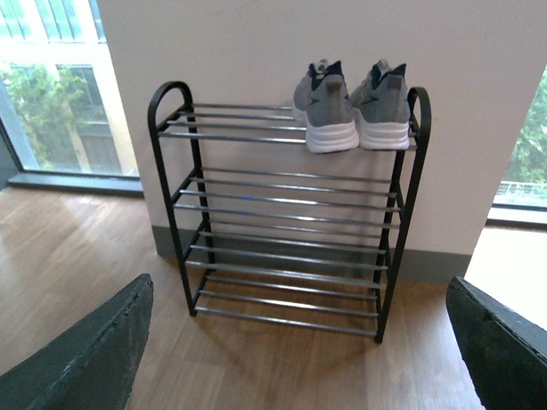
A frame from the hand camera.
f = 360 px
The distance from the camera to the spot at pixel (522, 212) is 44.8 in.
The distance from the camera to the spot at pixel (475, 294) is 3.5 in.
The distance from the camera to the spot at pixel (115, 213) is 54.6 in.
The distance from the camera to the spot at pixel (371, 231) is 34.1 in.
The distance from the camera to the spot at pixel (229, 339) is 34.0 in.
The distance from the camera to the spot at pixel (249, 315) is 35.7 in.
